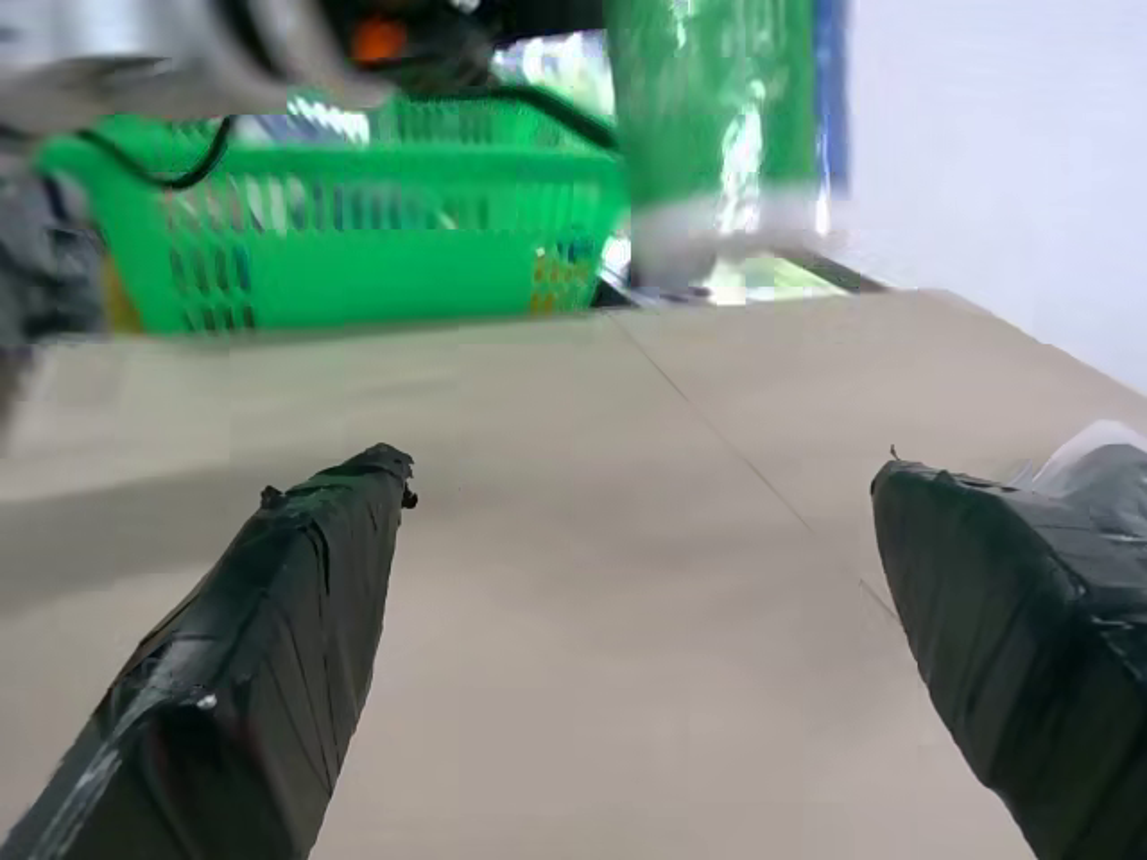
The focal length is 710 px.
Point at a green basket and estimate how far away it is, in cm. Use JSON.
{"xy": [524, 242], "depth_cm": 55.0}
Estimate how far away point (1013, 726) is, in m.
0.07
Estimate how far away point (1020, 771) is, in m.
0.07
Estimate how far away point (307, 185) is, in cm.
45.7
